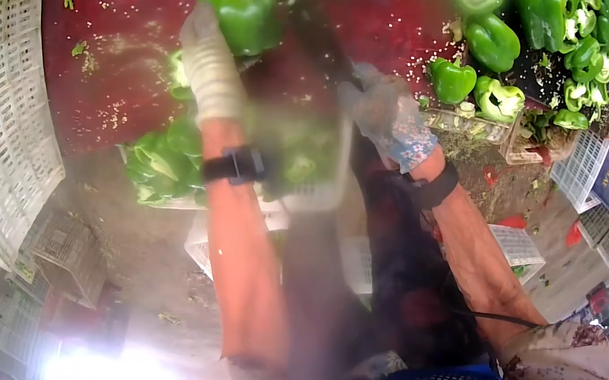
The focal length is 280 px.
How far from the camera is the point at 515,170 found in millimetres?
931

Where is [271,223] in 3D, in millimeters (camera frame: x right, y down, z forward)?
(-86, 88, 721)

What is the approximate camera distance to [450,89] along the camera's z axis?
0.37 metres

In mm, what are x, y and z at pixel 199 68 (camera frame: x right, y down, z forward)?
(-100, -114, 227)

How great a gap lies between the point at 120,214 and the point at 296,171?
0.90m

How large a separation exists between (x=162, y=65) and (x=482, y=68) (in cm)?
51.2

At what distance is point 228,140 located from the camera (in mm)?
243

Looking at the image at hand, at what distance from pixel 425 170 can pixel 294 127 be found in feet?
0.86

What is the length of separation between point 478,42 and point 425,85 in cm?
11.8

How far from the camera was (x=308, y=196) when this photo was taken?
63.3 cm

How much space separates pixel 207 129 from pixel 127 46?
0.866 ft

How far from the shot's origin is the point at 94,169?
0.84m

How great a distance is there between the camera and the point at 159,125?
0.42 metres

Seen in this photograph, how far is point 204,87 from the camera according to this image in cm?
23.2

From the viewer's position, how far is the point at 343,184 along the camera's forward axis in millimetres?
567

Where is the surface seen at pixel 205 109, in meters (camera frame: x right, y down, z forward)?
(-0.091, -0.074, 0.233)

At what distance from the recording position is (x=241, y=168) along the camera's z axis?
0.25 metres
